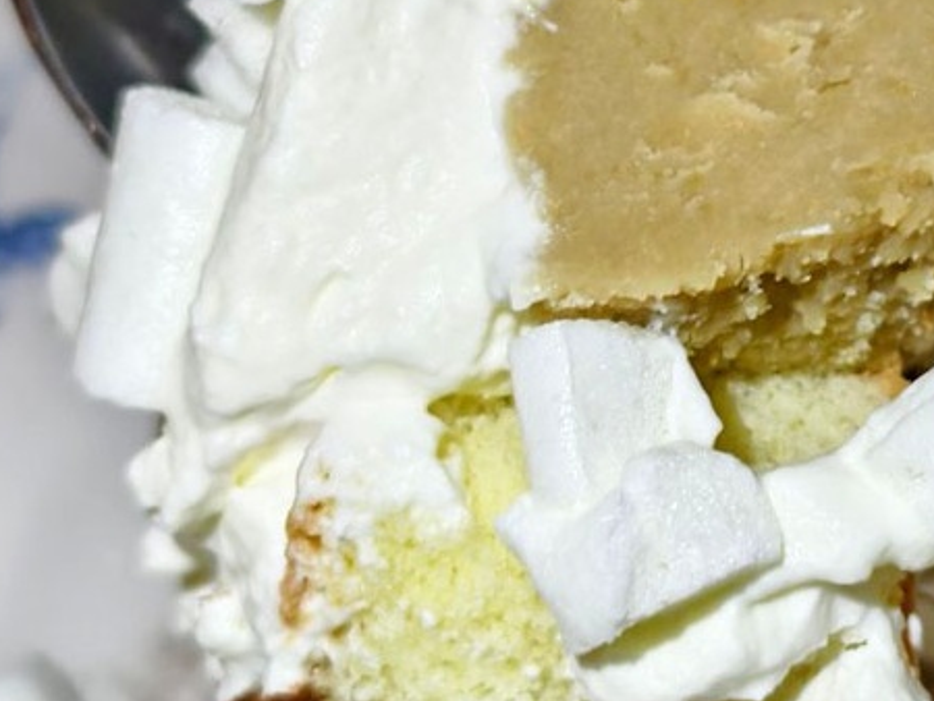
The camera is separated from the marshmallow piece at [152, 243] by 5 inches.
